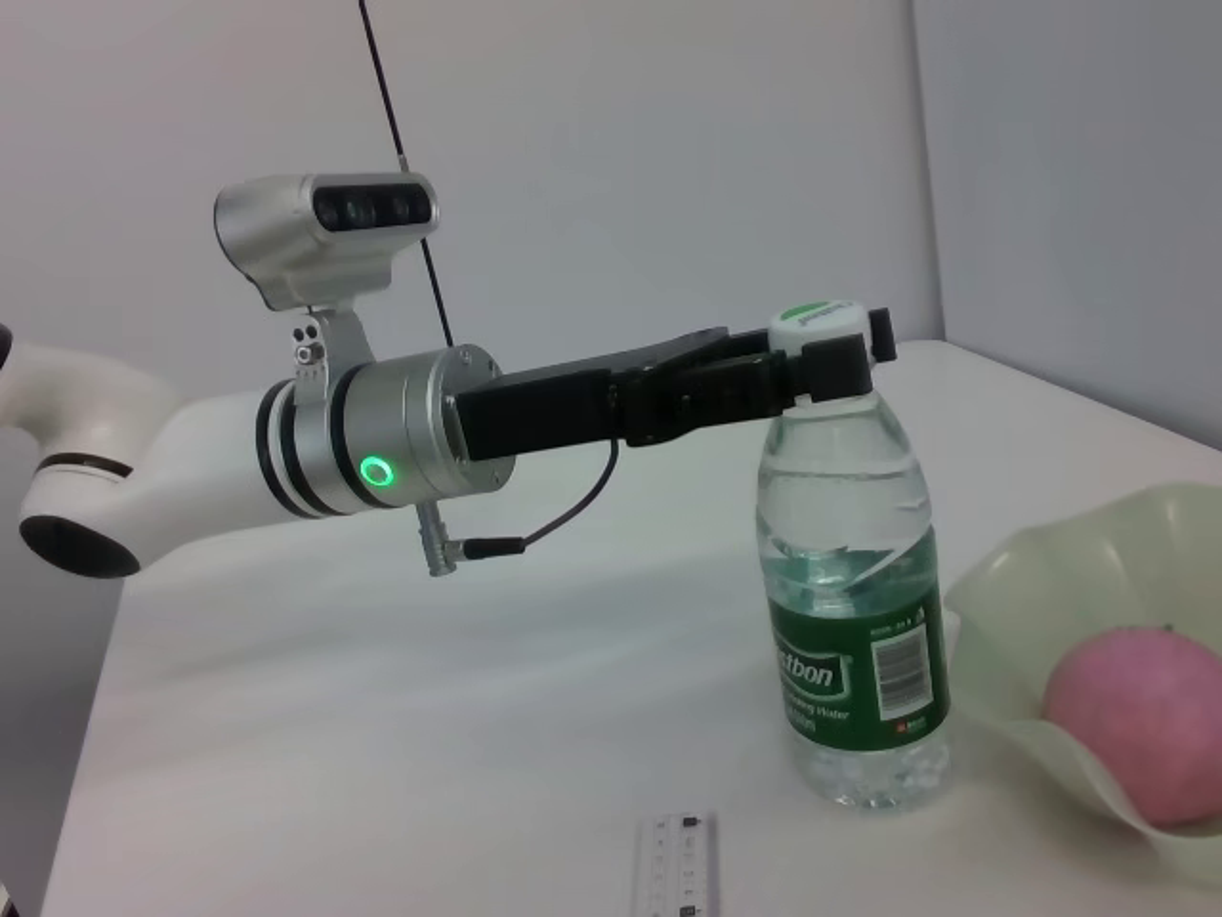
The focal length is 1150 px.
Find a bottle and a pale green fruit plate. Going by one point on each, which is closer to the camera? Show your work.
Bottle: at (858, 612), depth: about 38.1 cm
Pale green fruit plate: at (1032, 602), depth: about 44.7 cm
Compare the depths: 38.1 < 44.7
Closer to the camera: bottle
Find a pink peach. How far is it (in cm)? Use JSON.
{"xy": [1144, 709], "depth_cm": 35.9}
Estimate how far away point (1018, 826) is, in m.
0.40
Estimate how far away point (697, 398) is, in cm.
37.8
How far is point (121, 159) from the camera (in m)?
0.69
